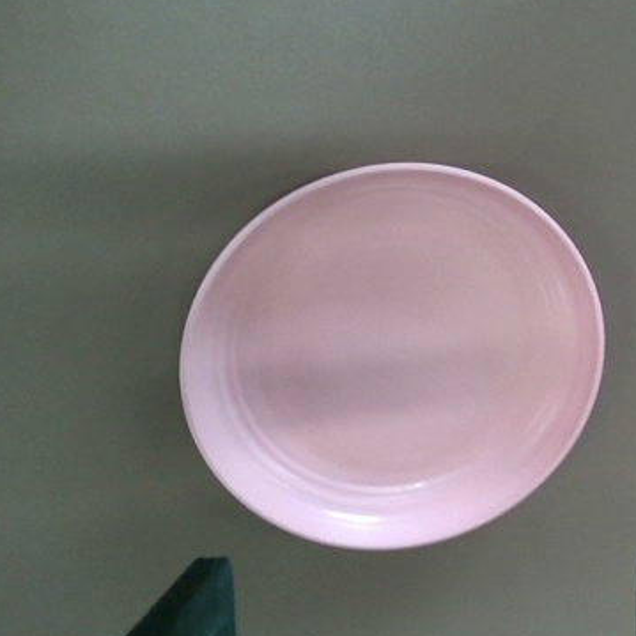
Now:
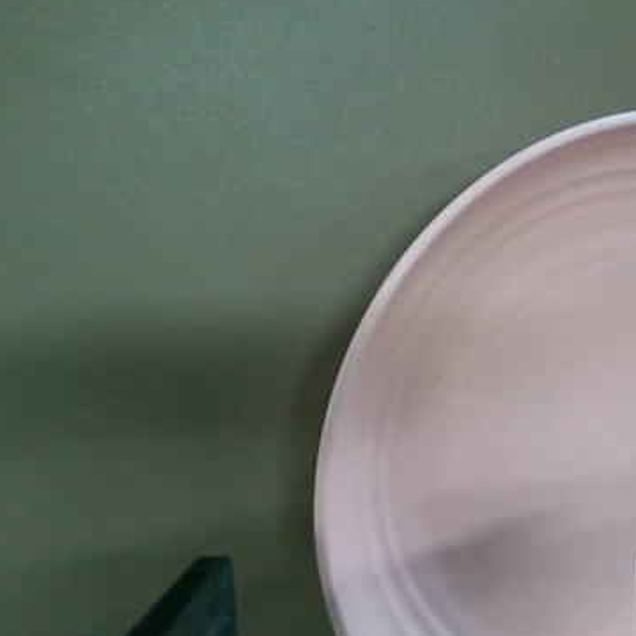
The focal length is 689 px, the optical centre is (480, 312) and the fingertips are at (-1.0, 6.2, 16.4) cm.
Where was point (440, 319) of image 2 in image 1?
[263, 270]
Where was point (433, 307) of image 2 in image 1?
[255, 264]
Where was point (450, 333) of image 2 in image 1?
[272, 276]
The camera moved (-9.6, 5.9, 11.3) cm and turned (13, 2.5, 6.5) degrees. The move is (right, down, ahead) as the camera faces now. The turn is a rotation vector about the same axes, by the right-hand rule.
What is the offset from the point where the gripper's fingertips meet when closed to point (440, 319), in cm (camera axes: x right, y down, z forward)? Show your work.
Same point in image 1: (263, 270)
Lens distortion: small
Corrected for the turn = (263, 270) rotated by (-13, -2.5, -6.5) degrees = (231, 455)
Shift in x = 231 − 440 = -209 px
Pixels from centre = 231 − 480 = -249 px
Depth = (focal length × move right − pixels from centre × move ahead) / shift = (689 × (-9.6) − (-249) × 11.3) / (-209) = (-6614.4 − (-2813.7)) / (-209) = -3800.7 / (-209) = 18.2 cm
Right of the camera = (x − centre x) × depth / focal length = (440 − 480) × 18.2 / 689 = -1.1 cm
Down from the camera = (y − centre y) × depth / focal length = (319 − 312) × 18.2 / 689 = 0.2 cm
From the fingertips = (right, down, depth) − fingertips = (-1.1, 0.2, 18.2) − (-1.0, 6.2, 16.4) = (-0.1, -6.0, 1.8) cm
Would closing now pinch that exact spot? no
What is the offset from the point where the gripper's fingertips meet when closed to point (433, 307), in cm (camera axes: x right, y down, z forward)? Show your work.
Same point in image 1: (255, 264)
Lens distortion: small
Corrected for the turn = (255, 264) rotated by (-13, -2.5, -6.5) degrees = (223, 450)
Shift in x = 223 − 433 = -210 px
Pixels from centre = 223 − 480 = -257 px
Depth = (focal length × move right − pixels from centre × move ahead) / shift = (689 × (-9.6) − (-257) × 11.3) / (-210) = (-6614.4 − (-2904.1)) / (-210) = -3710.3 / (-210) = 17.7 cm
Right of the camera = (x − centre x) × depth / focal length = (433 − 480) × 17.7 / 689 = -1.2 cm
Down from the camera = (y − centre y) × depth / focal length = (307 − 312) × 17.7 / 689 = -0.1 cm
From the fingertips = (right, down, depth) − fingertips = (-1.2, -0.1, 17.7) − (-1.0, 6.2, 16.4) = (-0.2, -6.3, 1.3) cm
Would closing now pinch that exact spot? no
